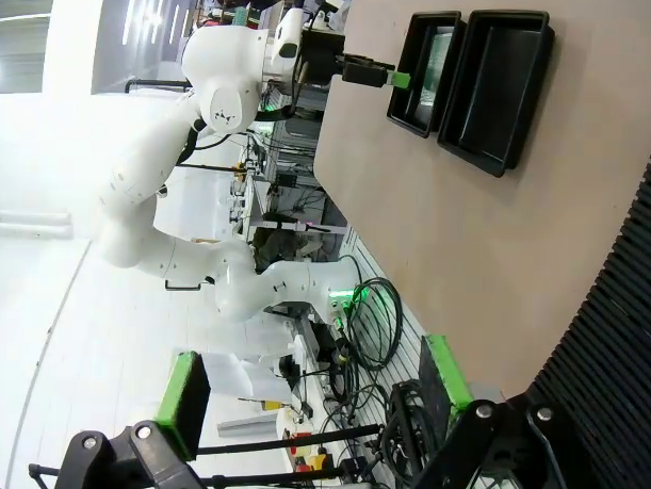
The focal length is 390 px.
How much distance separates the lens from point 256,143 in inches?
104.68

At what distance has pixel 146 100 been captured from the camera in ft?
11.46

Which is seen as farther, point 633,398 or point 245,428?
point 245,428

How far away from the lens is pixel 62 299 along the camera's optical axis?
9.741 ft

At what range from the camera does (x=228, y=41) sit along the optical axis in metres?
0.50

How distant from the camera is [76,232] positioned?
376.2cm

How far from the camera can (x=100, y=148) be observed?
3516 millimetres

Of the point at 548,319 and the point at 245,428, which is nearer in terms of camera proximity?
the point at 548,319

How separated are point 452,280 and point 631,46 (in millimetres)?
355

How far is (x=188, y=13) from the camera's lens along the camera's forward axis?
5627 millimetres

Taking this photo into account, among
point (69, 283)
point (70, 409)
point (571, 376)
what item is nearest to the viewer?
point (571, 376)

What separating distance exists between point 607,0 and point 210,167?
270.4 cm

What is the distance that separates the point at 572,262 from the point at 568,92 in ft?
0.55

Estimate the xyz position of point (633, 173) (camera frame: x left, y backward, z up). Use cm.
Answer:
(-25.6, -24.6, 6.1)

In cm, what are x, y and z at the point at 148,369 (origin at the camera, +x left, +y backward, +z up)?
(139.0, -271.1, -97.1)

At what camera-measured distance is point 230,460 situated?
2032mm

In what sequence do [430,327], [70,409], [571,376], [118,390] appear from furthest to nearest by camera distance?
1. [118,390]
2. [70,409]
3. [430,327]
4. [571,376]

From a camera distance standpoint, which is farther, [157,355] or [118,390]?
[157,355]

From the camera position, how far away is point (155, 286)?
356.2 centimetres

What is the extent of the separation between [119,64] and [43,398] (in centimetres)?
381.0

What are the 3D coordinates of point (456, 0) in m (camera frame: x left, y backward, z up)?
(-0.195, -0.478, 0.368)

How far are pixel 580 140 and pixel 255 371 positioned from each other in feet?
4.10

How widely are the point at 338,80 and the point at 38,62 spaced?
3844 millimetres
